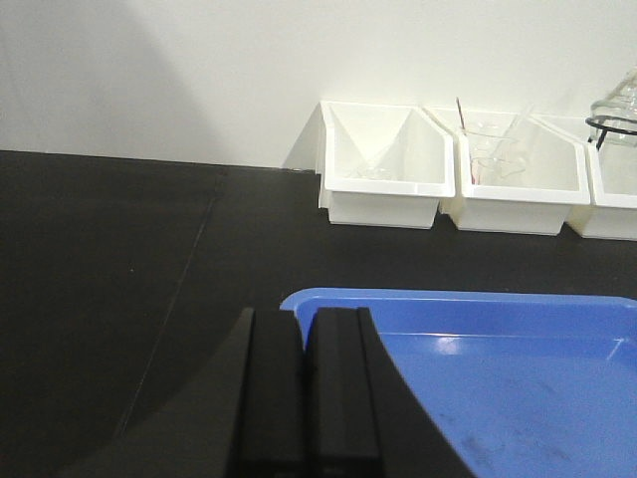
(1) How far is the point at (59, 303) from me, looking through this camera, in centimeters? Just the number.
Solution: 43.2
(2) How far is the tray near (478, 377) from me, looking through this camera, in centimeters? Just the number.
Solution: 37.8
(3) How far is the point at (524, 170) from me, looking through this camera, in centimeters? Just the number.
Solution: 70.2
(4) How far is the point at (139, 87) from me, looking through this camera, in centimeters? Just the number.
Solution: 74.3
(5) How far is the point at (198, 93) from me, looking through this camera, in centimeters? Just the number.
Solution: 74.9
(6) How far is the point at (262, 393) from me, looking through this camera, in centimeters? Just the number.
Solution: 8.5
